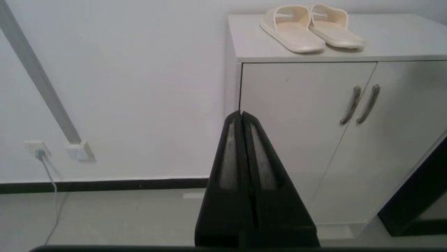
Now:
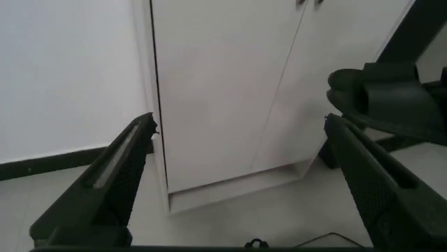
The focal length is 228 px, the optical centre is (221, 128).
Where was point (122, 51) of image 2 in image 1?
[216, 124]
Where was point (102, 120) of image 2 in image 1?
[193, 163]
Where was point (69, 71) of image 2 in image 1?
[181, 133]
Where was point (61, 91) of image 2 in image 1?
[173, 143]
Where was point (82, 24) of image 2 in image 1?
[195, 108]
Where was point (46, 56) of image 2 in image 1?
[171, 124]
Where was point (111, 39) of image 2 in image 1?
[211, 117]
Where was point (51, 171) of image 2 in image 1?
[154, 190]
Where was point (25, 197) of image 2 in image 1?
[138, 204]
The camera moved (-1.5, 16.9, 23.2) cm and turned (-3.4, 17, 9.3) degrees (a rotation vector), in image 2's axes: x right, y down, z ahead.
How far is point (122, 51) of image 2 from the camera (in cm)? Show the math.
Match in image 1: (216, 124)
Lens distortion: small
With the camera's turn undone = (216, 124) rotated by (3.4, -17, -9.3) degrees = (144, 116)
Shift in y = 116 − 51 = 65 px
Pixels from centre = 116 − 128 = -12 px
Depth = (focal length × move down − pixels from centre × move ahead) ÷ shift = (228 × 16.9 − (-12) × 23.2) ÷ 65 = (3853.2 − (-278.4)) ÷ 65 = 4131.6 ÷ 65 = 63.6 cm
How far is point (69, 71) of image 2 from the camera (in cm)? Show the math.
Match in image 1: (181, 133)
Lens distortion: small
With the camera's turn undone = (181, 133) rotated by (3.4, -17, -9.3) degrees = (106, 132)
Shift in y = 132 − 71 = 61 px
Pixels from centre = 132 − 128 = 4 px
Depth = (focal length × move down − pixels from centre × move ahead) ÷ shift = (228 × 16.9 − 4 × 23.2) ÷ 61 = (3853.2 − 92.8) ÷ 61 = 3760.4 ÷ 61 = 61.6 cm
